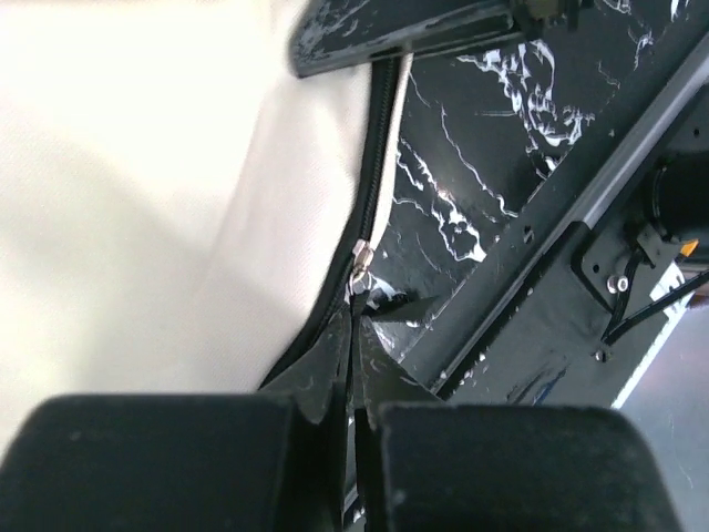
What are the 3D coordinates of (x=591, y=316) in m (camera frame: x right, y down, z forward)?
(0.172, 0.034, 0.313)

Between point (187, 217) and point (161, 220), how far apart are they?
0.036ft

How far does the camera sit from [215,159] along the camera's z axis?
18.0 centimetres

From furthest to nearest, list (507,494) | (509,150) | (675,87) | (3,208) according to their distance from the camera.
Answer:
(675,87), (509,150), (3,208), (507,494)

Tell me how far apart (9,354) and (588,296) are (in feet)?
1.113

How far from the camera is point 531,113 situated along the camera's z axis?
0.289m

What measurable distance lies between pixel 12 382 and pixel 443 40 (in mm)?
210

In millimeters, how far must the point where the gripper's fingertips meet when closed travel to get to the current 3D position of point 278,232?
53

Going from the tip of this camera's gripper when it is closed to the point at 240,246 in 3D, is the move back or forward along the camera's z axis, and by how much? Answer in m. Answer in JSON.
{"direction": "forward", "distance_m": 0.033}

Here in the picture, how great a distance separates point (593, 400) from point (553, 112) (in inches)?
8.31

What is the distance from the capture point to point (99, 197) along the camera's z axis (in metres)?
0.173

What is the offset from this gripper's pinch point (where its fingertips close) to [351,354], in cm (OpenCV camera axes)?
(0.1, 0.1, -4.3)

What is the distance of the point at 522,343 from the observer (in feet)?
0.974

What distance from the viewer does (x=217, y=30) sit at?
166 mm

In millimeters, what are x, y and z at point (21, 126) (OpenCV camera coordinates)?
(-120, -51, 154)

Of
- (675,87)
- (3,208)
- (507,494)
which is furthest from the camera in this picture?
(675,87)

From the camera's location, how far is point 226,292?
0.185m

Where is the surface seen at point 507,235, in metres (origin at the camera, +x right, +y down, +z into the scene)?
(0.108, -0.025, 0.307)

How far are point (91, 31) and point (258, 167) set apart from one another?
74mm

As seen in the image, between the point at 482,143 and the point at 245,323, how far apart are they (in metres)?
0.191

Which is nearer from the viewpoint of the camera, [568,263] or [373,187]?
[373,187]

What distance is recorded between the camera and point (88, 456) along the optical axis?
3.1 centimetres

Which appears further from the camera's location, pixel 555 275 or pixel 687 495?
pixel 687 495

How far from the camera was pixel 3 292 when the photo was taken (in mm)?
166

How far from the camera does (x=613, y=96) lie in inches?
12.36

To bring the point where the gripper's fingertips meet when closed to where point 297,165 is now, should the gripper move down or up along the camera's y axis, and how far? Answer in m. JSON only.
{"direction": "up", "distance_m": 0.061}

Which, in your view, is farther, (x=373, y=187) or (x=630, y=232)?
(x=630, y=232)
